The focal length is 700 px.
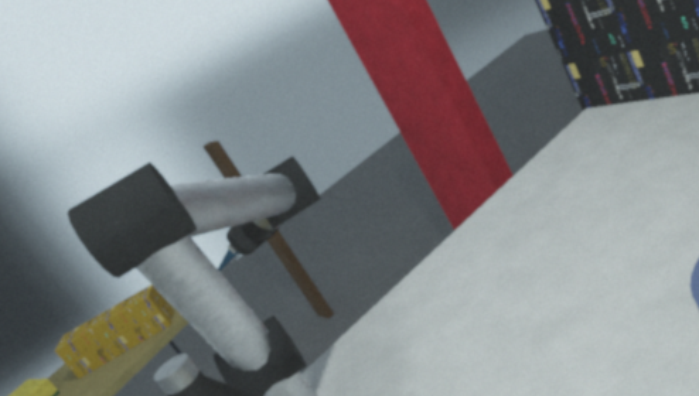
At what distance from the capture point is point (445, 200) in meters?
2.51

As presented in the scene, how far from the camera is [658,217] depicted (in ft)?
3.15

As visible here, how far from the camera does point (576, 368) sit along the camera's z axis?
782 millimetres

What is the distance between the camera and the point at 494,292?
3.370ft

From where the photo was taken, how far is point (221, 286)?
767 millimetres

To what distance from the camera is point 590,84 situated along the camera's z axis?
143.1cm
